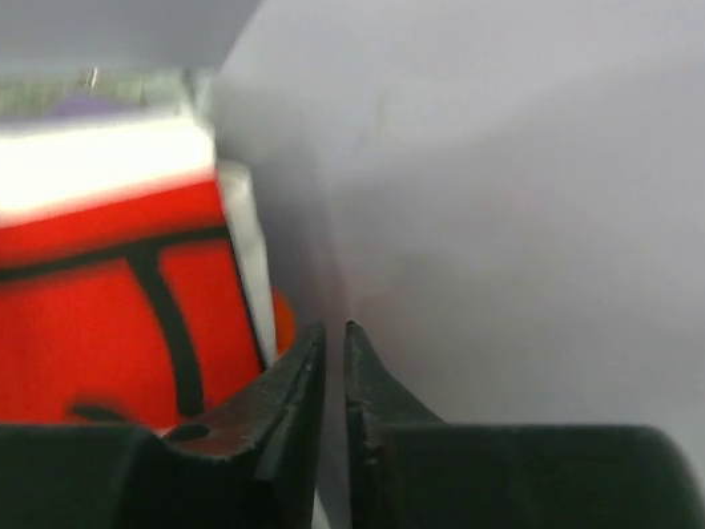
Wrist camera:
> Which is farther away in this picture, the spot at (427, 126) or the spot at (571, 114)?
The spot at (427, 126)
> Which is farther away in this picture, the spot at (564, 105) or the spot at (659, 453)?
The spot at (564, 105)
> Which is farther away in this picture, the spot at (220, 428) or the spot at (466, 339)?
The spot at (466, 339)
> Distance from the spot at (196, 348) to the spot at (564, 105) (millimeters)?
98 mm
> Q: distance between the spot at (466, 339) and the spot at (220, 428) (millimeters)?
87 mm
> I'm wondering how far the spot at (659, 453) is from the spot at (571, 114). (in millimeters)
90 mm
